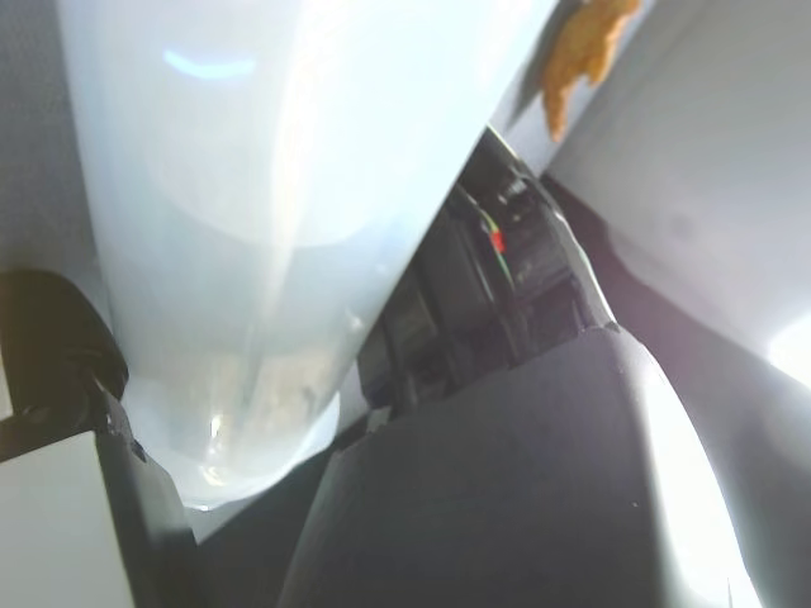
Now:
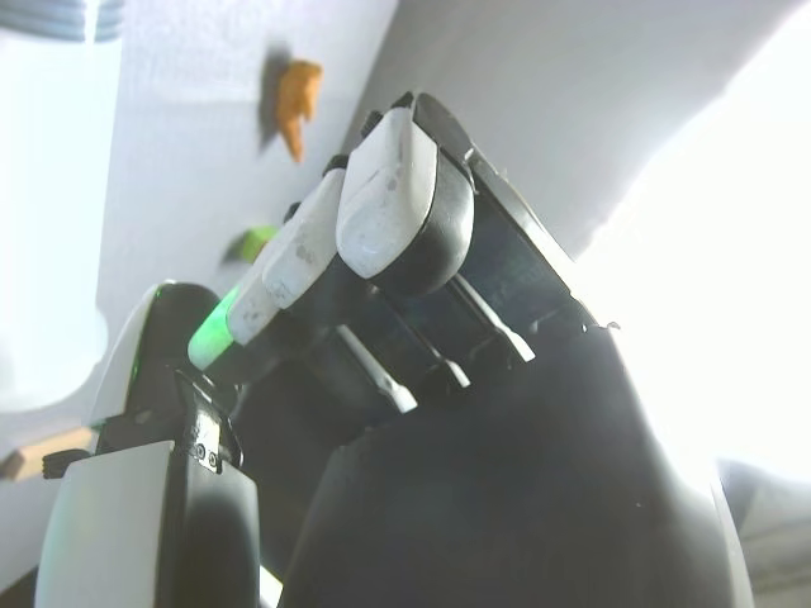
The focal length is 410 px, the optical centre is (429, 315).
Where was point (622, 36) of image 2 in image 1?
out of view
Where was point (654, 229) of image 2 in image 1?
out of view
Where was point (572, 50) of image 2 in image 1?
out of view
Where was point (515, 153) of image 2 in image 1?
out of view
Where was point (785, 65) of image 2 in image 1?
out of view
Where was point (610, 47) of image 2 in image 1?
out of view
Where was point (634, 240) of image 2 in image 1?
out of view
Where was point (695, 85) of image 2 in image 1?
out of view
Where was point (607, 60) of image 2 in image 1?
out of view
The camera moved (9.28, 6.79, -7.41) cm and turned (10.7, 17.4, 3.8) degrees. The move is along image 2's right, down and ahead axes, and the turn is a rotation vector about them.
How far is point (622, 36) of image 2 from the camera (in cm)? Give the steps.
Same point in image 1: out of view, so can't triangulate
Depth ~ 40.5 cm
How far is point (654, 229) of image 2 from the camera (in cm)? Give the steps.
Same point in image 1: out of view, so can't triangulate
Depth ~ 51.6 cm
